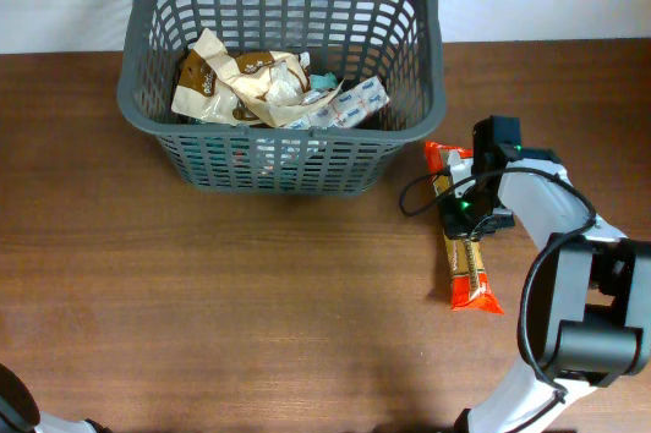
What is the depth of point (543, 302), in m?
0.50
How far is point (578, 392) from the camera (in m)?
0.54
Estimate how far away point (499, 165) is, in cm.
67.3
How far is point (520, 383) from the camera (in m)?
0.57
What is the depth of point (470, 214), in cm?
81.1
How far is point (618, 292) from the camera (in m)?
0.52
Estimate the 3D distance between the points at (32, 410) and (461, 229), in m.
0.63
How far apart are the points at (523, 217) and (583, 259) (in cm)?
13.8
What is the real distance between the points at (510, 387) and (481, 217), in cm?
27.4
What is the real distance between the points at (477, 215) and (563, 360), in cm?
32.9
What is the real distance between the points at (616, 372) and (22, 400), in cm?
52.8
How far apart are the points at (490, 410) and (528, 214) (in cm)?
23.1
